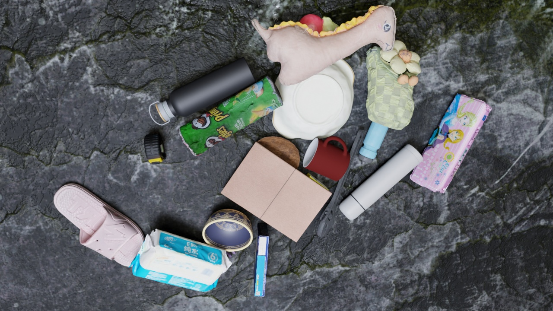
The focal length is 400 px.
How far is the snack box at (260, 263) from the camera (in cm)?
92.9
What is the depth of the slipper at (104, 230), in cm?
87.6
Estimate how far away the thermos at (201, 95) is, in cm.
83.9
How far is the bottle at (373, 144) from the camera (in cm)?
91.9
